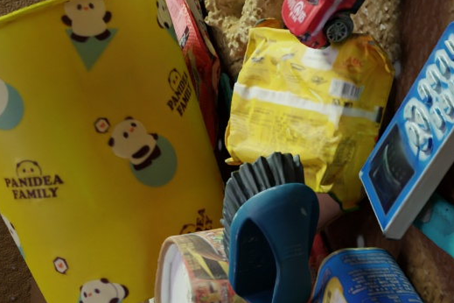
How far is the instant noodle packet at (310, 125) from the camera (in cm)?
53.3
